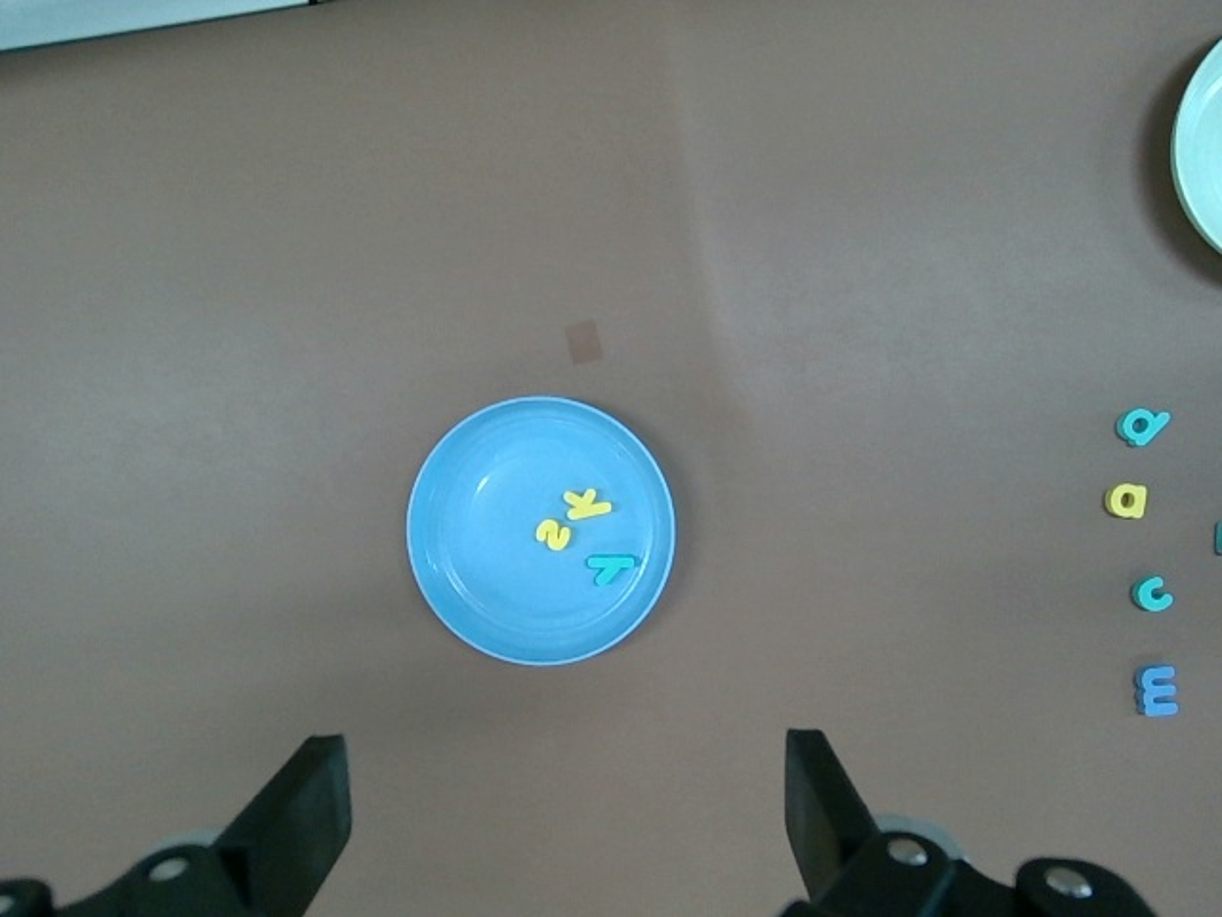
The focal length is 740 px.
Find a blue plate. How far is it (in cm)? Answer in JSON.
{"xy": [527, 602], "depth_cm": 56.3}
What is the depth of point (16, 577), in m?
0.59
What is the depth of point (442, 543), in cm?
55.7
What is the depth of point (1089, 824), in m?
0.55
